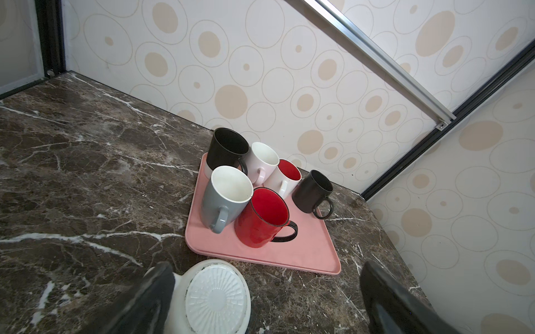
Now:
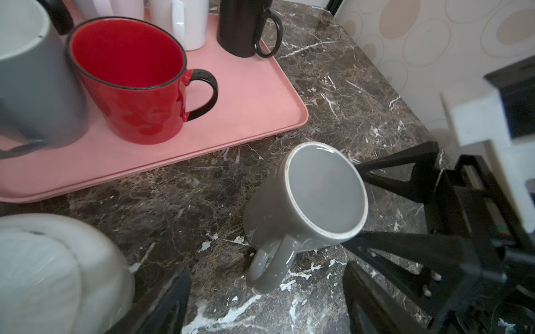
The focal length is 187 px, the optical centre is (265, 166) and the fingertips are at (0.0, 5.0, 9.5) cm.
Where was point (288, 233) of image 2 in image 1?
out of view
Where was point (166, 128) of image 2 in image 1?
[262, 242]
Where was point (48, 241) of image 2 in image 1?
[238, 278]
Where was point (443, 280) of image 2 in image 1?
out of view
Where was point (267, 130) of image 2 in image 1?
[311, 267]
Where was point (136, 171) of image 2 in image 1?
[238, 259]
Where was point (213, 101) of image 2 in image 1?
[291, 238]
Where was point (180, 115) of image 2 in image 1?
[271, 238]
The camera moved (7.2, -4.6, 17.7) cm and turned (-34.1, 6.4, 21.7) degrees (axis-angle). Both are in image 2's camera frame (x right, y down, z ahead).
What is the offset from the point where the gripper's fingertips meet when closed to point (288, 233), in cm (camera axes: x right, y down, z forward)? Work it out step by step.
Same point in image 1: out of view, so can't triangulate
Depth ≈ 14.0 cm
Right of the camera ≈ 1.7 cm
Down from the camera ≈ 4.7 cm
From the fingertips = (right, down, depth) - fingertips = (1.7, 4.7, 14.0) - (0.0, 5.0, 9.5) = (1.7, -0.3, 4.5) cm
Between the fingers? no
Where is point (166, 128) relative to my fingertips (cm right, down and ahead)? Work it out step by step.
Same point in image 1: (262, 242)
Lens distortion: small
Corrected for the turn = (262, 242) rotated by (34.1, -6.4, -21.7) degrees = (248, 129)
Shift in x = 248 - 166 = 82 px
Pixels from centre = 248 - 265 = -17 px
Depth = (focal length * move right - pixels from centre * move ahead) / shift = (187 * 7.2 - (-17) * 17.7) / 82 = (1346.4 - (-300.9)) / 82 = 1647.3 / 82 = 20.1 cm
Right of the camera ≈ -10.6 cm
Down from the camera ≈ -3.9 cm
From the fingertips = (right, down, depth) - fingertips = (-10.6, -3.9, 20.1) - (0.0, 5.0, 9.5) = (-10.6, -8.9, 10.6) cm
Between the fingers? no
